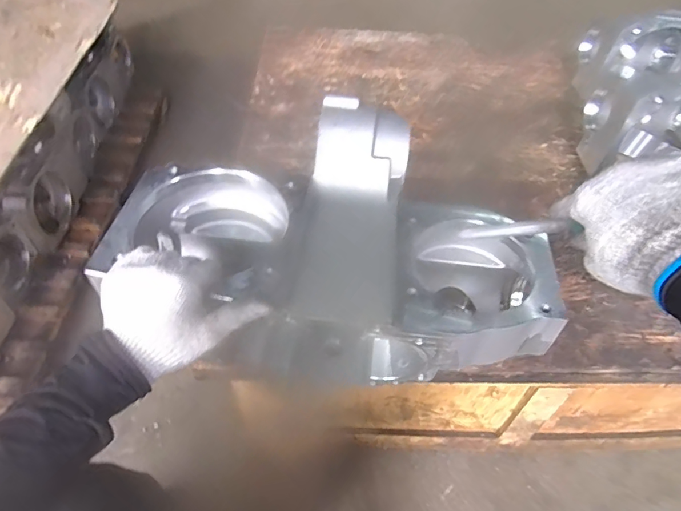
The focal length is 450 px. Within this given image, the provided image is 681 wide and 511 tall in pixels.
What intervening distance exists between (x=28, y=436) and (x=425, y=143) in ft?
2.419

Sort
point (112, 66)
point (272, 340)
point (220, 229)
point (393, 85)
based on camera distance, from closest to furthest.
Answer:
point (272, 340) < point (220, 229) < point (393, 85) < point (112, 66)

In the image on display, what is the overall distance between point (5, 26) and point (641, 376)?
1529 mm

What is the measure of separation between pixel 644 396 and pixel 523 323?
582 mm

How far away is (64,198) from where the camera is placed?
1.143 meters

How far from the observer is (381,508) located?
0.924m

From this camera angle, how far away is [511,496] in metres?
0.927

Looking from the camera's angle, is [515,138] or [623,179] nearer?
[623,179]

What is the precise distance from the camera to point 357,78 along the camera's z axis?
992 millimetres

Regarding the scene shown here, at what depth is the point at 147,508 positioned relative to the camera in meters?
0.495

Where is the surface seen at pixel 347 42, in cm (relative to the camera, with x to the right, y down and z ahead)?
(1.6, -51.6, 108.3)

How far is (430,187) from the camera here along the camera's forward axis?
2.505 feet

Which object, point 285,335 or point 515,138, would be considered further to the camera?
point 515,138

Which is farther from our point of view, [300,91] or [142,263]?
[300,91]

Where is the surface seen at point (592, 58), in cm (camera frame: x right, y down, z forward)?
(53.3, -41.7, 94.4)

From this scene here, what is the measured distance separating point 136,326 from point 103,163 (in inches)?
47.30

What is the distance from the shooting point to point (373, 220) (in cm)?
50.0

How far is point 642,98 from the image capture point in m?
0.671

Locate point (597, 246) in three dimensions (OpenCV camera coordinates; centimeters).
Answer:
(17.8, -0.7, 30.9)

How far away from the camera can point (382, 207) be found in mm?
506

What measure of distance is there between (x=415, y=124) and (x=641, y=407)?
2.302ft

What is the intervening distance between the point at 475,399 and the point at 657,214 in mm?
637

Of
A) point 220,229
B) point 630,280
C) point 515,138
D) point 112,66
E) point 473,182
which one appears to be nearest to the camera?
point 630,280
